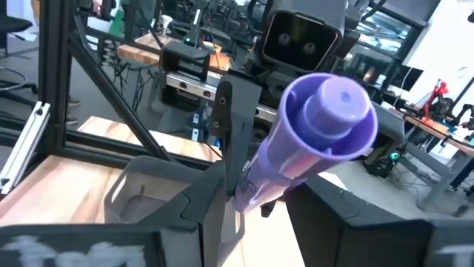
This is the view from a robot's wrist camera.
**What's the sideways correction so the jaws line up with the purple marker at [323, 132] (cm)?**
0.9cm to the right

**How far off is the purple marker at [323, 132] from whoever took this picture?
[1] 5.4cm
[2] 1.6cm
[3] 0.9cm
[4] 3.0cm**
1

